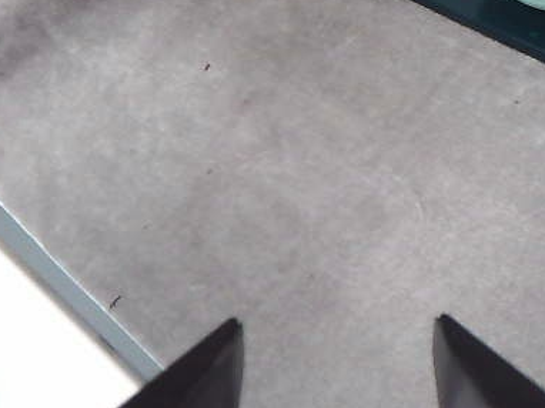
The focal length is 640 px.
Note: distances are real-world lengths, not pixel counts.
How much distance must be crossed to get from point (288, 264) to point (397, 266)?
5.9cm

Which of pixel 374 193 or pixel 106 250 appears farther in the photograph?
pixel 106 250

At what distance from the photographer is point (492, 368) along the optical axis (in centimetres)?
9.6

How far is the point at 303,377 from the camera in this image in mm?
320

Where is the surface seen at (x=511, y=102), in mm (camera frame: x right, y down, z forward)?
(127, -55, 333)

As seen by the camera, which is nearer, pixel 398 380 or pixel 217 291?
pixel 398 380

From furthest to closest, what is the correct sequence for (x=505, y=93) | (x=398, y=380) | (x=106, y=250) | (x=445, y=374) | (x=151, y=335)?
(x=106, y=250) > (x=151, y=335) > (x=505, y=93) > (x=398, y=380) > (x=445, y=374)

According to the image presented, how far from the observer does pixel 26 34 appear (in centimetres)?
49.5

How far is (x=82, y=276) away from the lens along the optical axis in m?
0.392

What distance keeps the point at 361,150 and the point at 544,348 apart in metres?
0.140

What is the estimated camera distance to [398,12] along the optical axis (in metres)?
0.381

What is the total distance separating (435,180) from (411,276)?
0.174ft

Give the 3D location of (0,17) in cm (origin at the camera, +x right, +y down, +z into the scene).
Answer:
(-20.7, -14.3, 51.3)

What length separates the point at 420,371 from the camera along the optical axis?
0.300 meters

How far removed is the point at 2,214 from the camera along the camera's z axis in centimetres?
43.7

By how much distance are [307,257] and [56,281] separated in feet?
0.516

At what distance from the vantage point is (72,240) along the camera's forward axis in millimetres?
405

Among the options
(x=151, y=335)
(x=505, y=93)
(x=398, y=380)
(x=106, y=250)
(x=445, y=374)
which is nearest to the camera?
(x=445, y=374)

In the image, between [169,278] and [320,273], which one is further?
[169,278]

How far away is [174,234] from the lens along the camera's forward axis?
37.9cm

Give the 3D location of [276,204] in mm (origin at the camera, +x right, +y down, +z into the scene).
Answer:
(2, 0, 361)

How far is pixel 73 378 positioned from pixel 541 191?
0.268 metres

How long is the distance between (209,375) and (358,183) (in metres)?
0.256
